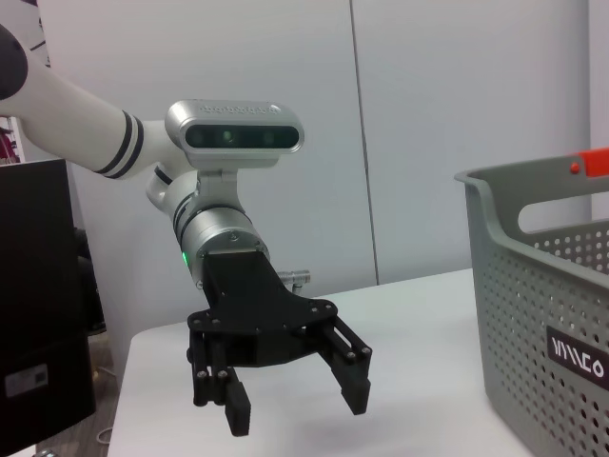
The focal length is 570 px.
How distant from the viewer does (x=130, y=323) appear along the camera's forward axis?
0.834 m

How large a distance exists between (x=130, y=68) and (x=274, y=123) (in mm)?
402

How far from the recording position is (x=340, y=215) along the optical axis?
2.793 ft

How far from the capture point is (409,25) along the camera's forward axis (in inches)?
31.65

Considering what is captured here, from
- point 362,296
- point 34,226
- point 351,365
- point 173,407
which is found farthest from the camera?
point 362,296

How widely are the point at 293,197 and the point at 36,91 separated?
43.0cm

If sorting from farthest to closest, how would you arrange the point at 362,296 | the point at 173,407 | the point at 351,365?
the point at 362,296
the point at 173,407
the point at 351,365

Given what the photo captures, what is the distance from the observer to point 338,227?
0.855m

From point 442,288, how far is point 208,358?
1.639ft

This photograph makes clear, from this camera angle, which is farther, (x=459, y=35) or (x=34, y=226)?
(x=459, y=35)

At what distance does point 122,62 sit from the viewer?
0.759 metres

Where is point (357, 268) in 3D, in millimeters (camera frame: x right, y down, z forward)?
(72, 58, 874)

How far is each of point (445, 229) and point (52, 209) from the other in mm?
547

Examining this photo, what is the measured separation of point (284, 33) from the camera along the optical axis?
0.782 meters

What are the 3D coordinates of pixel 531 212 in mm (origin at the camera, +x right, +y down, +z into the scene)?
(338, -27, 885)

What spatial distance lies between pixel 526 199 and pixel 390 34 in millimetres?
391

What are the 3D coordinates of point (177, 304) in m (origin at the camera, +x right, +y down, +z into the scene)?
(-0.193, 0.107, 0.839)

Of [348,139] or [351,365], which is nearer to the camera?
[351,365]

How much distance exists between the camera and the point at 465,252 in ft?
2.923

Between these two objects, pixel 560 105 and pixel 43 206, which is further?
pixel 560 105

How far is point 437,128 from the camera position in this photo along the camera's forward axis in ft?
2.765

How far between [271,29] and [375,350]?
0.446 m

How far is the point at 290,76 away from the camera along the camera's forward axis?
2.609 ft
